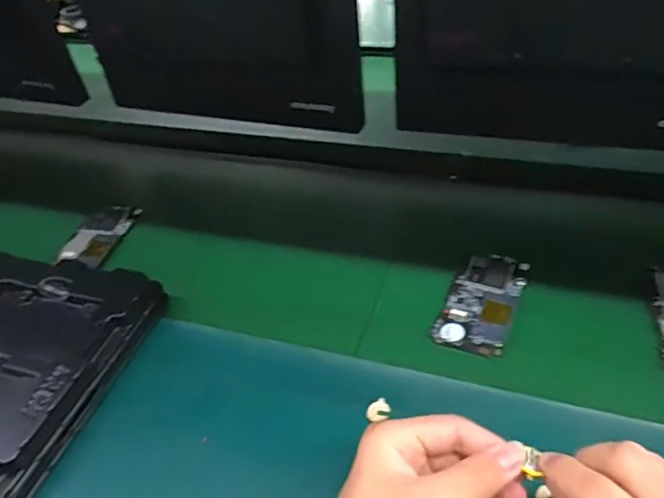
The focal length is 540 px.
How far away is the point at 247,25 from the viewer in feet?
2.101

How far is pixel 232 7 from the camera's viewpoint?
632 millimetres

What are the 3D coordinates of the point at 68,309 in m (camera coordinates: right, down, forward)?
(-0.263, 0.061, 0.556)

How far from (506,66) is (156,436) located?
0.464 meters

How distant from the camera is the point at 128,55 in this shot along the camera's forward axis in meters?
0.745

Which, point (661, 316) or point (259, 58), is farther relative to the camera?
point (259, 58)

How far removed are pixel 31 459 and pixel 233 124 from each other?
475 millimetres

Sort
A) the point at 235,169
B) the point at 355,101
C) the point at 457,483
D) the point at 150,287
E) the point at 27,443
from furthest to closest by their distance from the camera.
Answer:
the point at 235,169, the point at 355,101, the point at 150,287, the point at 27,443, the point at 457,483

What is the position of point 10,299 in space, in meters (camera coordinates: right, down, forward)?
(-0.317, 0.049, 0.551)

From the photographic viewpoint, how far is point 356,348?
1.639ft

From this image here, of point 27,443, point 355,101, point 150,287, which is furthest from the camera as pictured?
point 355,101

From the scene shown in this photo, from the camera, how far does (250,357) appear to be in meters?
0.462

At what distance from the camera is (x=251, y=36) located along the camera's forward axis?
647 millimetres

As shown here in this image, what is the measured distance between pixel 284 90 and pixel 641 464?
56.2 centimetres

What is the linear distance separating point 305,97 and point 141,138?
0.972 feet

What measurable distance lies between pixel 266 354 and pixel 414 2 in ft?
1.229

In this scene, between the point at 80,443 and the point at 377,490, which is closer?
the point at 377,490

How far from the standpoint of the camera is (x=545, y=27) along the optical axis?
493 mm

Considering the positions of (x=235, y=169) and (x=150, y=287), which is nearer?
(x=150, y=287)

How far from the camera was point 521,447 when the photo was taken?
29.9 cm

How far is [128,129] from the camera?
0.816m

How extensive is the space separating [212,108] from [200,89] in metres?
0.028

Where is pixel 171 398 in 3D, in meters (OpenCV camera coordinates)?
(-0.132, 0.123, 0.453)
